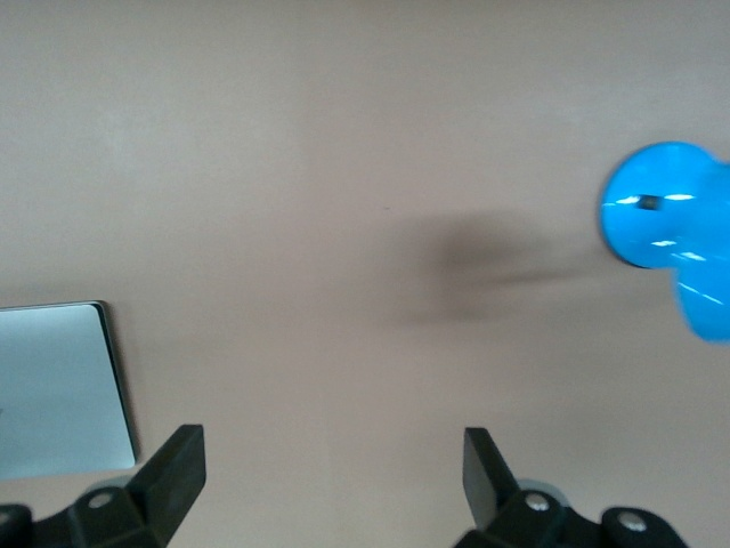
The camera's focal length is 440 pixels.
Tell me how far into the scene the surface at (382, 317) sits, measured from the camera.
around 51.3 cm
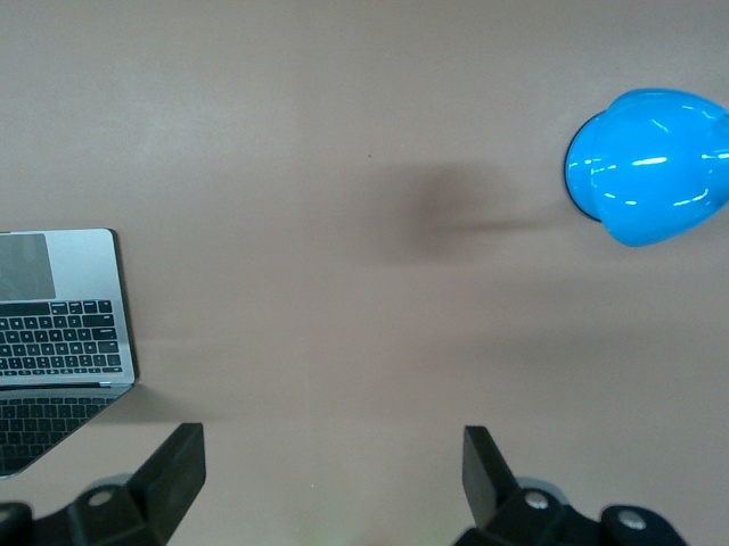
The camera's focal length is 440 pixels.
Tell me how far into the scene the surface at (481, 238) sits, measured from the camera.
around 55.7 cm
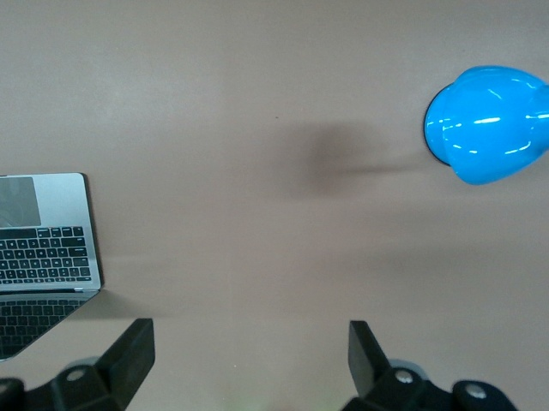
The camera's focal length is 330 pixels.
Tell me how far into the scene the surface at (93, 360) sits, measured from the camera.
around 62.8 cm
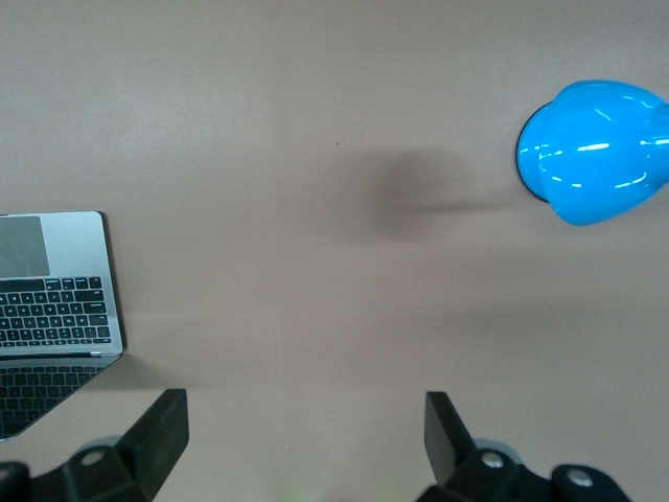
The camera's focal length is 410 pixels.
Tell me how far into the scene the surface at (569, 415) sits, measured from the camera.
around 61.9 cm
